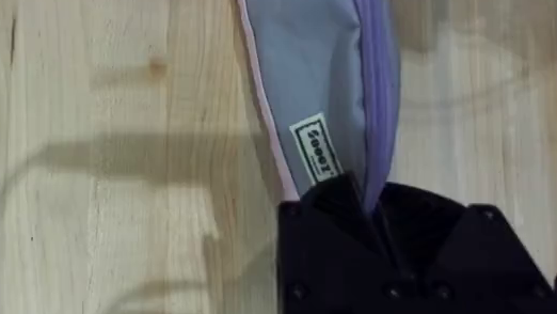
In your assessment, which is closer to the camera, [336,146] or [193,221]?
[336,146]

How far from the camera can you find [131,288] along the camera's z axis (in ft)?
0.78

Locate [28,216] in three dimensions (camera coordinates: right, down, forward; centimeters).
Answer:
(-15.0, 3.6, 23.0)

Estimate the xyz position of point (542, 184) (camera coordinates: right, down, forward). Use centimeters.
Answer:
(20.5, 2.1, 30.6)

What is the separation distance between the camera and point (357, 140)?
0.18 m

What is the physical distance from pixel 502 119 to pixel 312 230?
0.23 meters

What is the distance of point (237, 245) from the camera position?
254 millimetres

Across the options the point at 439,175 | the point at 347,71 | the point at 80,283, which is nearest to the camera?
the point at 347,71

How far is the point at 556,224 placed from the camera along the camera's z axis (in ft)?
1.00

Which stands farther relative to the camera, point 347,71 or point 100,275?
point 100,275

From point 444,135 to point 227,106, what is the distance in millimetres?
162

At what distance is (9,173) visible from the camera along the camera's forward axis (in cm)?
23.0

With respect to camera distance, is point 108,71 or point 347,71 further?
point 108,71

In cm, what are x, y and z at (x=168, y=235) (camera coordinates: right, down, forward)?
(-7.0, 5.0, 24.5)

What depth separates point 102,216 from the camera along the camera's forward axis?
0.24 m

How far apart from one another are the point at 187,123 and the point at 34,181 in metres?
0.10

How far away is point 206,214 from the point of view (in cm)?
25.1

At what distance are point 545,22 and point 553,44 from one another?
0.72 inches

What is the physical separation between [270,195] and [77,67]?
14.7cm

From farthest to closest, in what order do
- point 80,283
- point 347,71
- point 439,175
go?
point 439,175 → point 80,283 → point 347,71

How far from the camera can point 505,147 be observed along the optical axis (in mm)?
302

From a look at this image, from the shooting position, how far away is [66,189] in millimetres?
235

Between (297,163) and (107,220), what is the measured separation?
0.13m
